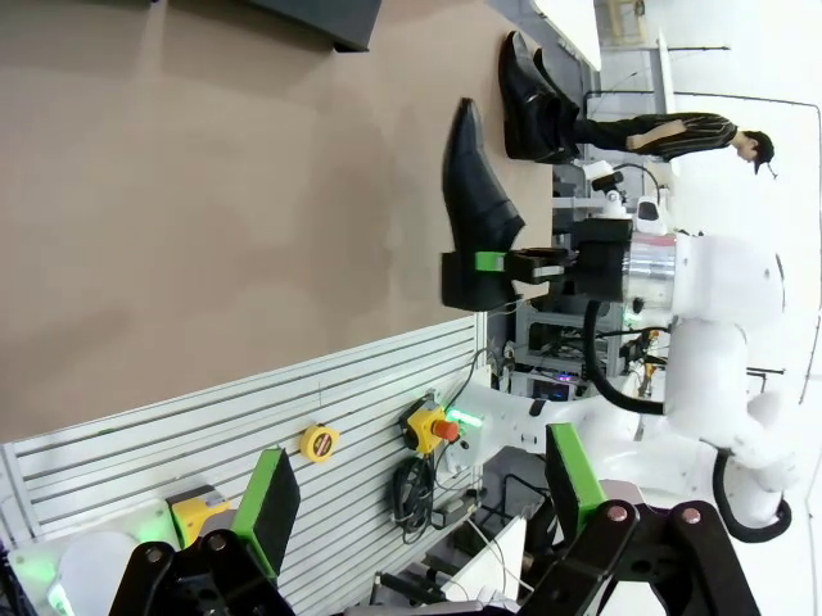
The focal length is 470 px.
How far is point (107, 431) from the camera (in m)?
0.468
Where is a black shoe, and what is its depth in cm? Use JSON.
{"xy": [529, 102], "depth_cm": 79.5}
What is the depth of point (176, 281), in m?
0.393
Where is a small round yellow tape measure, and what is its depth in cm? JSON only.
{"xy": [317, 442], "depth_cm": 72.5}
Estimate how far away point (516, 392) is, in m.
3.079
